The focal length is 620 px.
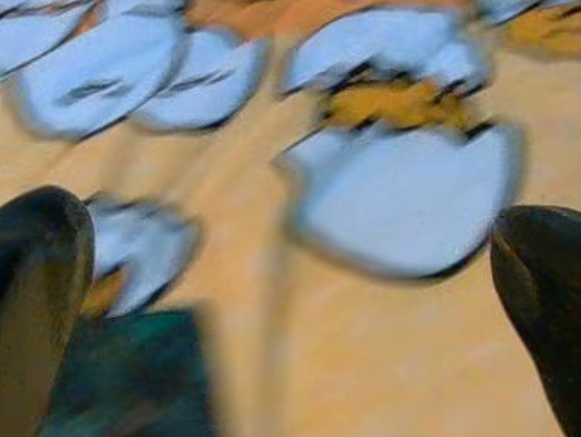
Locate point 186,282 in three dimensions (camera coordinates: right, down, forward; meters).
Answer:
(-0.045, 0.027, 0.267)

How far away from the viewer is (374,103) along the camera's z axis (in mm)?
364

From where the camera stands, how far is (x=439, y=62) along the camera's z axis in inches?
15.75

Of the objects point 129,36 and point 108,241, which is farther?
point 129,36

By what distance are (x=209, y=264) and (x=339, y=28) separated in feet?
0.768

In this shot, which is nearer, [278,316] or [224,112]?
[278,316]

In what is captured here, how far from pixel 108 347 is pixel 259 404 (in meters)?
0.062

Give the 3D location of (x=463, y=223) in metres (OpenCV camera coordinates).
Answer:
(0.079, 0.002, 0.293)

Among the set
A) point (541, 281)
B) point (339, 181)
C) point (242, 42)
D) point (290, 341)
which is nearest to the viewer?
point (541, 281)

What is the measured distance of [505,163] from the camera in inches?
12.75

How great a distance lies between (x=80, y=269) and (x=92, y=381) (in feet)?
0.476

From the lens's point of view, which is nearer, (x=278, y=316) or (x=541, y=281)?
(x=541, y=281)

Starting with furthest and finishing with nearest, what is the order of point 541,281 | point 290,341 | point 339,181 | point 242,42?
point 242,42 > point 339,181 > point 290,341 > point 541,281

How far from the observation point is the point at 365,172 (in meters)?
0.320

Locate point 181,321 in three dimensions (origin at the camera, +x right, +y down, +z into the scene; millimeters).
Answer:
(-44, 41, 252)

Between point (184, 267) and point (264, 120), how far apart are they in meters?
0.115

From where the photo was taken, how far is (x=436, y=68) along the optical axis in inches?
15.49

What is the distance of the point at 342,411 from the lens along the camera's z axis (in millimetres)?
228

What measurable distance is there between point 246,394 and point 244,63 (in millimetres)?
238

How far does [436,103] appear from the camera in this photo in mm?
364

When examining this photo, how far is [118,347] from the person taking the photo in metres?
0.240

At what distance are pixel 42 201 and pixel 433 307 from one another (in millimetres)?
198

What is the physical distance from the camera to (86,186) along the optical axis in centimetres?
31.3
